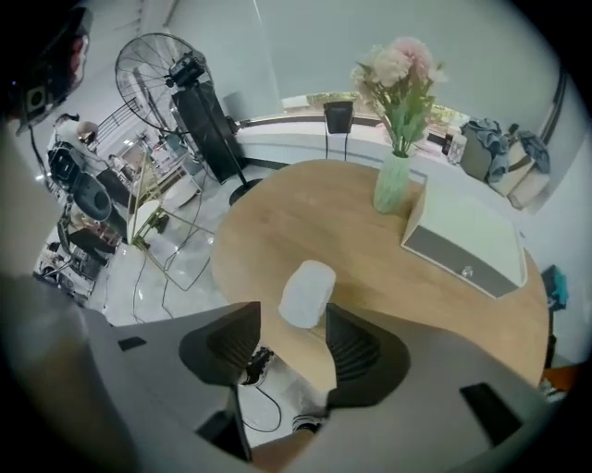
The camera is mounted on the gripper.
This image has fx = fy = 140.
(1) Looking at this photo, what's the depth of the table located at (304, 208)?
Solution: about 33.0cm
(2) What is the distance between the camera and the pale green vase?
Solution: about 20.6cm
